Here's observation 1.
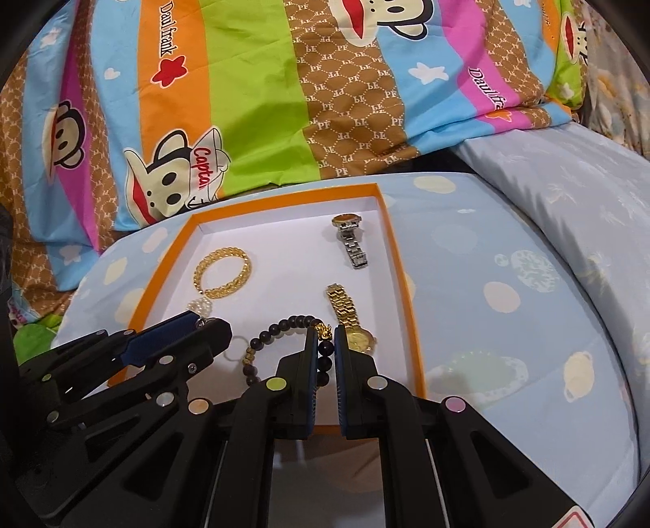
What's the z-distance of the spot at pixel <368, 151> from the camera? The camera sees the spot at pixel <368, 151> at a depth of 32.7 cm.
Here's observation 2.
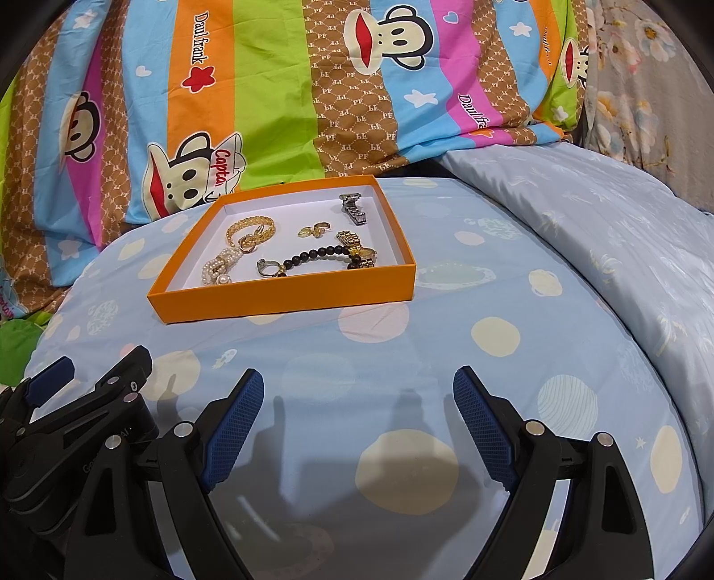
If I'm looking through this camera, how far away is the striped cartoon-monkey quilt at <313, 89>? The striped cartoon-monkey quilt at <313, 89> has a depth from the camera of 39.3 cm.
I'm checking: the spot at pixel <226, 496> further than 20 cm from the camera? no
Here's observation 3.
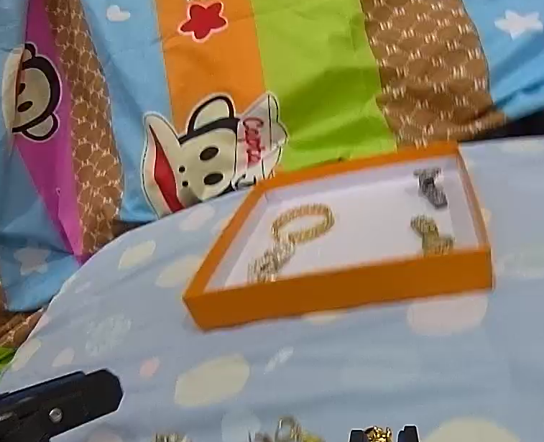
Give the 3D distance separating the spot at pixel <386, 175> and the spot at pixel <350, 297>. distance from the spot at pixel <386, 175> to the spot at pixel <350, 297> is roughly 20.3 cm
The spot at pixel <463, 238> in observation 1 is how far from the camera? In camera coordinates, the spot at pixel <463, 238> in observation 1 has a depth of 19.9 cm.
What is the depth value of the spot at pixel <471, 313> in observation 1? The distance between the lens and the spot at pixel <471, 313> in observation 1 is 15.0 cm.
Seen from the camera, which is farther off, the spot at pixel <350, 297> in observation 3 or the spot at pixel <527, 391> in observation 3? For the spot at pixel <350, 297> in observation 3 versus the spot at pixel <527, 391> in observation 3, the deeper object is the spot at pixel <350, 297> in observation 3.
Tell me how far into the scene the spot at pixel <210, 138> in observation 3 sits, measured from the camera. The depth of the spot at pixel <210, 138> in observation 3 is 60.6 cm.
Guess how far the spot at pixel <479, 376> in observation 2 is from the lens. Judging by eye, the spot at pixel <479, 376> in observation 2 is 14.7 cm from the camera.
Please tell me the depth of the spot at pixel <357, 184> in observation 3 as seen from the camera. The camera sees the spot at pixel <357, 184> in observation 3 at a depth of 45.0 cm.
